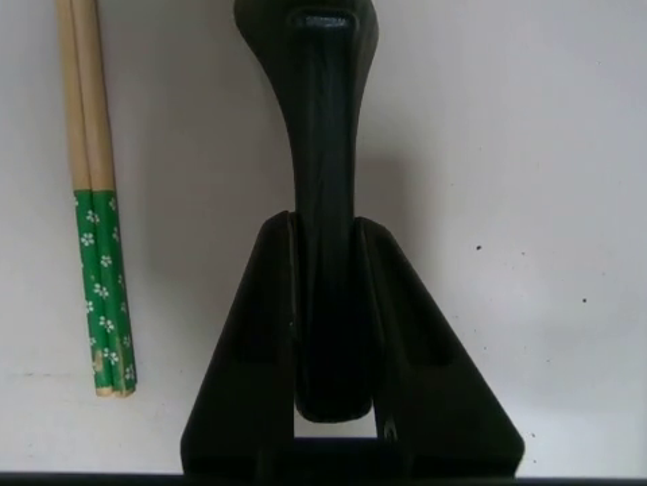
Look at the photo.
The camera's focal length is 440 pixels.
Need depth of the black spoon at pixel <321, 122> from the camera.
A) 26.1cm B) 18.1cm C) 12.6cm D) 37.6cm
C)
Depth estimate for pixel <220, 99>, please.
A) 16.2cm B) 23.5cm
A)
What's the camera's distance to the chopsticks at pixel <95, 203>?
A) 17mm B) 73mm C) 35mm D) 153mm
D)
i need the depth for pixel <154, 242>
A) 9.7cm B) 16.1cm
B)
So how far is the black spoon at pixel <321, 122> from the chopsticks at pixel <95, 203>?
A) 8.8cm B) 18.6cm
A)
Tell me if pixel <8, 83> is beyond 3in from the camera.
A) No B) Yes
B)
